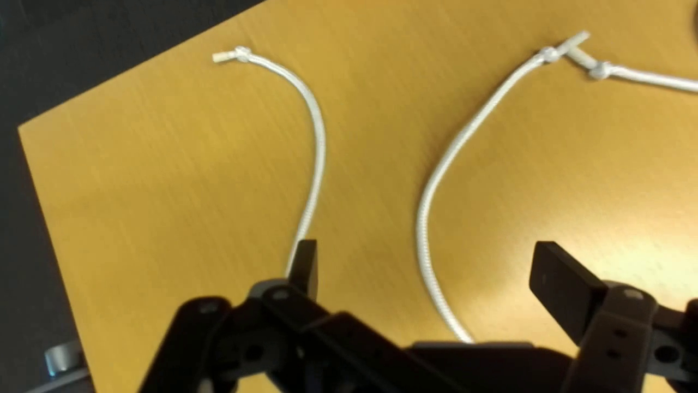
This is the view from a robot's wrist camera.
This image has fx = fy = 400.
- pixel of the worktop: (153,180)
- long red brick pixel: No long red brick in this image
